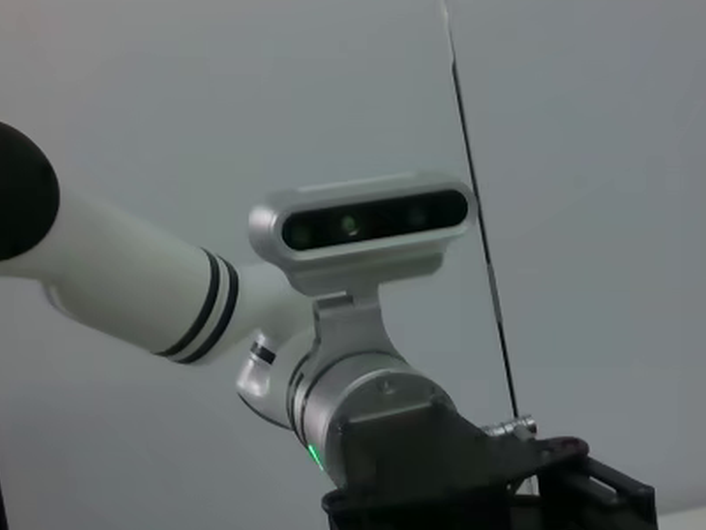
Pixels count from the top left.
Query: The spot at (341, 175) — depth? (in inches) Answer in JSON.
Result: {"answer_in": 33.8}
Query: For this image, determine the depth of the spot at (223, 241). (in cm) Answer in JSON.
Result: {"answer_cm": 86.7}
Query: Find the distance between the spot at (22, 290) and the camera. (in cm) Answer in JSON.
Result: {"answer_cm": 85.4}
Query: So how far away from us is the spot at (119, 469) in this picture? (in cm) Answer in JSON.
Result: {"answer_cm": 86.3}
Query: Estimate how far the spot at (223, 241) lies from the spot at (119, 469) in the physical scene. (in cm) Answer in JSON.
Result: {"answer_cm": 19.7}
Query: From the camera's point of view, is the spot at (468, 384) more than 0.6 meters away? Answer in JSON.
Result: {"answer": true}
